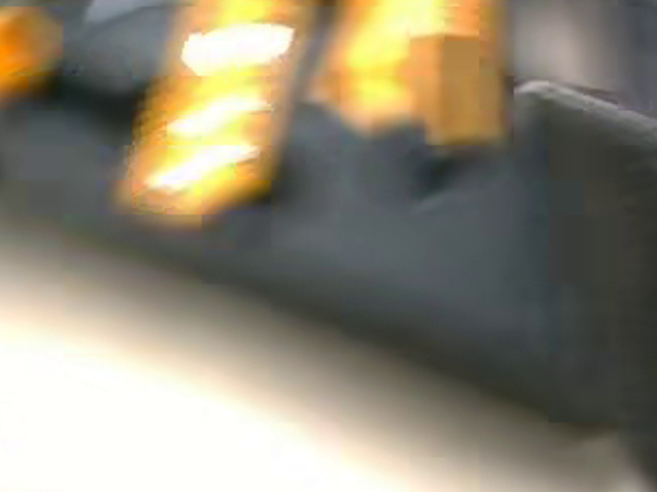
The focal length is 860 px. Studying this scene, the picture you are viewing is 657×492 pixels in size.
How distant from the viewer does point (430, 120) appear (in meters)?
0.194

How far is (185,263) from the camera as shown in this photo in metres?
0.157

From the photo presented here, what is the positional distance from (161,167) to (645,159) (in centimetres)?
10.2

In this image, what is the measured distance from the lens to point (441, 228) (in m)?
0.175

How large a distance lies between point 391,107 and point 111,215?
71mm

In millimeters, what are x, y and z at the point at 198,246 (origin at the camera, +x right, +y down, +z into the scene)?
(-24, 0, 156)

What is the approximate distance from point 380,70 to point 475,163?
3.1 centimetres

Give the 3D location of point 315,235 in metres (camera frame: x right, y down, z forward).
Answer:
(-0.003, -0.002, 0.164)

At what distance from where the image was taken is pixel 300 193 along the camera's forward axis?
0.168 m

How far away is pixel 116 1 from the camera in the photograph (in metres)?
0.174

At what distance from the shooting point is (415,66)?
203 mm

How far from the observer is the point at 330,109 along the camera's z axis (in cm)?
18.5

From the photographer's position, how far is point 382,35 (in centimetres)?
20.5

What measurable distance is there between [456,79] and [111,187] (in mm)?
91

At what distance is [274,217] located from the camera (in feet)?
0.534

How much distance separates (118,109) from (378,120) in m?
0.058

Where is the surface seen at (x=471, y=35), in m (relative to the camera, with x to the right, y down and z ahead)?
(0.035, -0.053, 0.218)

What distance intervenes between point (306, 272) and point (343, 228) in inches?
0.50
